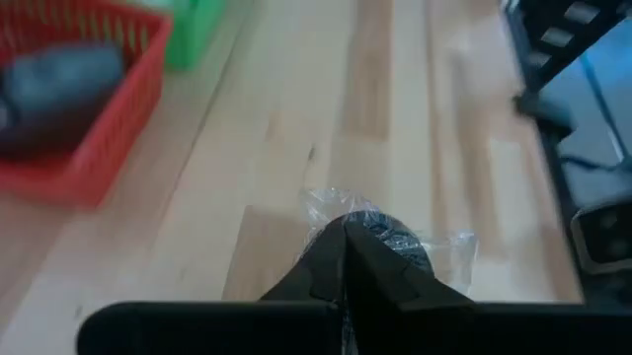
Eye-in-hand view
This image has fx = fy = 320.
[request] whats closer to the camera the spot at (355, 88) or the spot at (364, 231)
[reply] the spot at (364, 231)
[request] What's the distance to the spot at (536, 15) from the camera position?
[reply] 19.3 inches
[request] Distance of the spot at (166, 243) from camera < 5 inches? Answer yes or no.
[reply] no
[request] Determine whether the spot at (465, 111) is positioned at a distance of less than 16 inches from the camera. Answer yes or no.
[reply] yes
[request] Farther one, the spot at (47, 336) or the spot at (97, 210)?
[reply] the spot at (97, 210)
